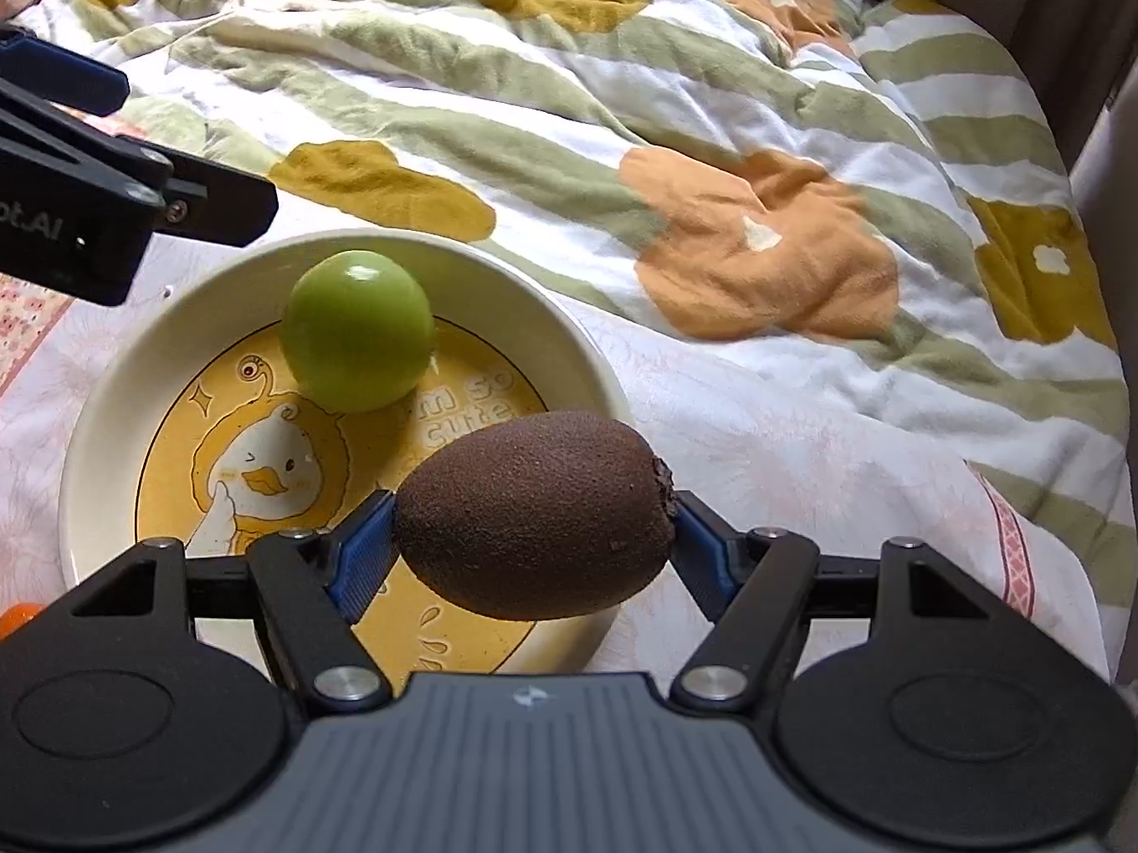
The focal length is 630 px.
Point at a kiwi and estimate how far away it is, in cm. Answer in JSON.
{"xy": [535, 518], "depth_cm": 11.5}
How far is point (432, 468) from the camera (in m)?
0.127
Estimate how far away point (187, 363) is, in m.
0.224
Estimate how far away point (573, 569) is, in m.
0.115
